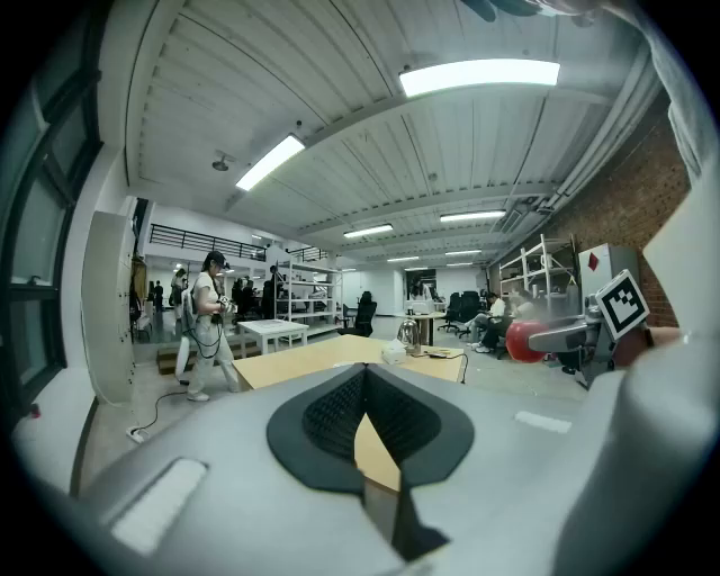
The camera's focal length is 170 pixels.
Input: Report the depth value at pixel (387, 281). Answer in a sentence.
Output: Pixel (387, 281) lies at roughly 18.3 feet from the camera.
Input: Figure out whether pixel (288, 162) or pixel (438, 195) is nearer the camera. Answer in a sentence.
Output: Between pixel (438, 195) and pixel (288, 162), the one closer to the camera is pixel (288, 162).
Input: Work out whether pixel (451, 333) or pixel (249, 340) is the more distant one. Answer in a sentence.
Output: Checking pixel (451, 333) against pixel (249, 340), the farther from the camera turns out to be pixel (451, 333).
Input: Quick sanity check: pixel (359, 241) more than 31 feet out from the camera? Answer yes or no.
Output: no
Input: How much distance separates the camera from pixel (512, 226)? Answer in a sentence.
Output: Pixel (512, 226) lies at roughly 10.2 feet from the camera.
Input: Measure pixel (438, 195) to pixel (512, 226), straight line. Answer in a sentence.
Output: The distance separating pixel (438, 195) and pixel (512, 226) is roughly 7.4 feet.
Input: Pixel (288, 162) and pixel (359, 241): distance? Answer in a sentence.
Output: The estimated distance from pixel (359, 241) to pixel (288, 162) is 12.1 feet.
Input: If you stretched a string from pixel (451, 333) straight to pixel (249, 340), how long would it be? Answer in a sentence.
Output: The vector from pixel (451, 333) to pixel (249, 340) has a length of 16.1 feet.
